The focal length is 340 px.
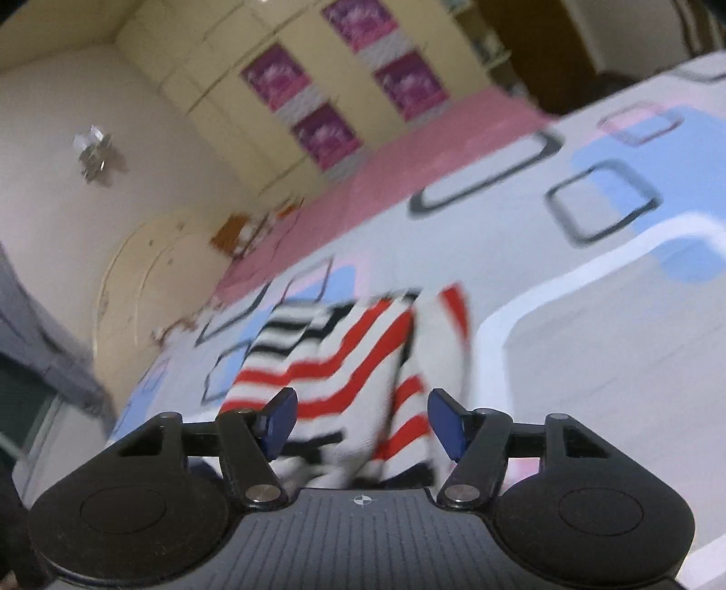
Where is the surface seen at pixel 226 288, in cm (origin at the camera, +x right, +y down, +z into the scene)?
(-77.5, -14.9, 179.2)

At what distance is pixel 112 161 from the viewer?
4.970 feet

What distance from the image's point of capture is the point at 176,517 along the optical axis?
0.147 ft

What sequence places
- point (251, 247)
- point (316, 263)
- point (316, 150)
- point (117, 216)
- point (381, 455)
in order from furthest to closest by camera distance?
point (316, 150) > point (251, 247) > point (117, 216) > point (316, 263) > point (381, 455)

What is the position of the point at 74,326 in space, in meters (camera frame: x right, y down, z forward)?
(-1.323, 0.052, 1.125)

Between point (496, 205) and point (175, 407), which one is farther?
point (175, 407)

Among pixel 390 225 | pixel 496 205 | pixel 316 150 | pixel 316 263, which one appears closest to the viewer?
pixel 496 205

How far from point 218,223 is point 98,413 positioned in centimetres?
152.2

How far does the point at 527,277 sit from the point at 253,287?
5.018ft

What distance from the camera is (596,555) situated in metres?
0.034

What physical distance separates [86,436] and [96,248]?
0.951 meters

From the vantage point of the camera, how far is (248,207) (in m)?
2.511

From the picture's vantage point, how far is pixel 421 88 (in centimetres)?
204.1

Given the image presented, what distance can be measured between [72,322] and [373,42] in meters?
2.499

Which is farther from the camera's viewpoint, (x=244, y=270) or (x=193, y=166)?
(x=193, y=166)

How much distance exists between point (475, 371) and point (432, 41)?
253.5 centimetres

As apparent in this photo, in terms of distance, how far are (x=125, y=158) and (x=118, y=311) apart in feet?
3.614

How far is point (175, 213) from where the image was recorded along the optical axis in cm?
181.9

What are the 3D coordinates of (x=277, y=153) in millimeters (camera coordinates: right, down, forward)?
(-694, -1295, 2430)

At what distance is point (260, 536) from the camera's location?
46 millimetres

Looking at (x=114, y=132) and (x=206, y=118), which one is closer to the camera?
(x=114, y=132)

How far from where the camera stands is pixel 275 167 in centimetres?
251.3

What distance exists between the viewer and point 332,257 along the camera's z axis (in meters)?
0.570
